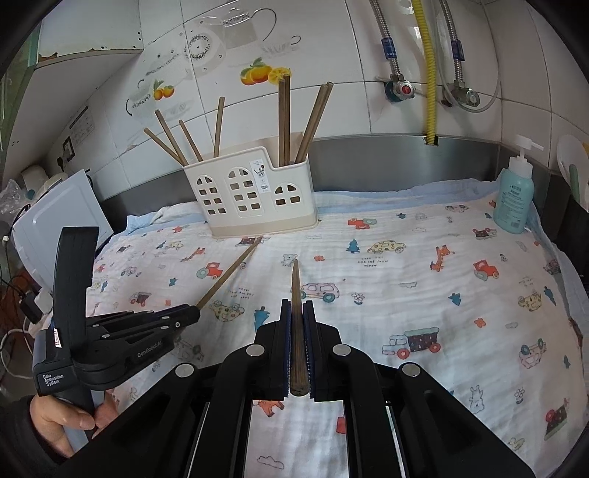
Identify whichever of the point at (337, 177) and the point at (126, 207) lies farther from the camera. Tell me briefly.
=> the point at (126, 207)
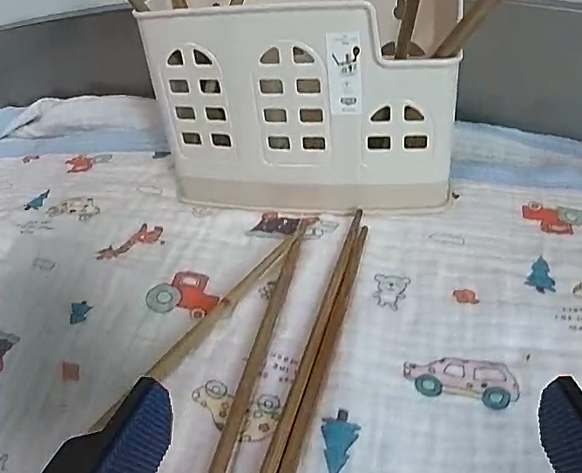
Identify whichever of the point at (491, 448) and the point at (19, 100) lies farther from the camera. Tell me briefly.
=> the point at (19, 100)
